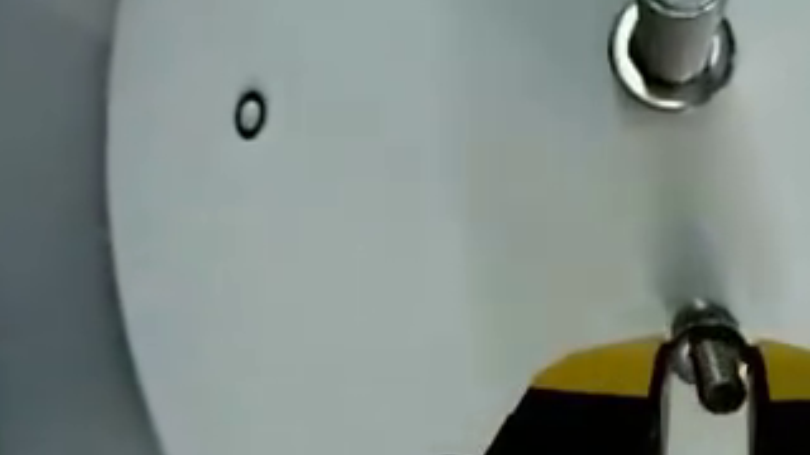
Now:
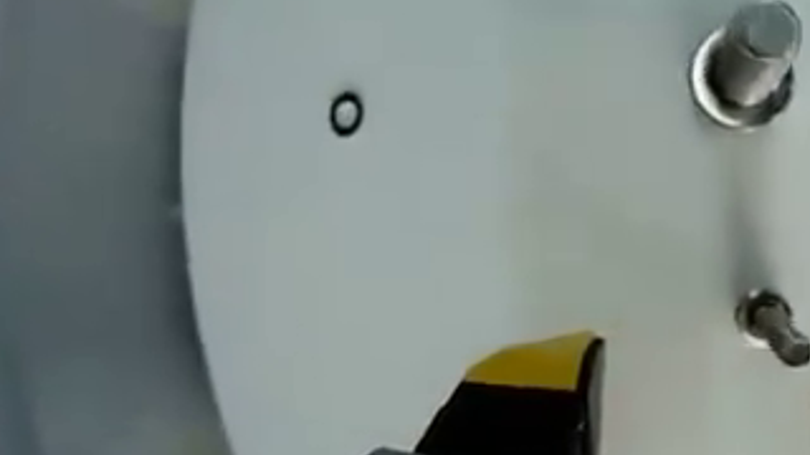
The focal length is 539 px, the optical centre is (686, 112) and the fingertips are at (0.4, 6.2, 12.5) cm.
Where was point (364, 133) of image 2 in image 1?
[272, 135]
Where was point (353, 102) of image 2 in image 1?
[256, 101]
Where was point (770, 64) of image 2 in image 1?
[693, 22]
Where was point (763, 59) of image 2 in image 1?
[681, 15]
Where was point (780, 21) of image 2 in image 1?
out of view
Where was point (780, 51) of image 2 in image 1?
[701, 2]
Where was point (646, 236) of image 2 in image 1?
[571, 237]
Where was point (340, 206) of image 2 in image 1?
[254, 216]
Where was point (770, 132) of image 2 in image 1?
[711, 112]
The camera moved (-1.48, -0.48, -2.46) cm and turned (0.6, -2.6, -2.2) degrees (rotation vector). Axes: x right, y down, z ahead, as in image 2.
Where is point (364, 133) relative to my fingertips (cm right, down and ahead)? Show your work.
In image 1: (272, 135)
Lens distortion: too large to triangulate
Depth by eye ≈ 19.0 cm
Right of the camera ≈ -13.0 cm
Down from the camera ≈ 0.8 cm
Offset = (right, down, depth) − fingertips = (-13.0, 0.8, 19.0) − (0.4, 6.2, 12.5) = (-13.4, -5.4, 6.5) cm
Between the fingers? no
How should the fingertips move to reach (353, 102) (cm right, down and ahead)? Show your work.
In image 1: (256, 101)
Lens distortion: too large to triangulate
Depth by eye ≈ 19.2 cm
Right of the camera ≈ -13.8 cm
Down from the camera ≈ -0.4 cm
Offset = (right, down, depth) − fingertips = (-13.8, -0.4, 19.2) − (0.4, 6.2, 12.5) = (-14.2, -6.6, 6.7) cm
Between the fingers? no
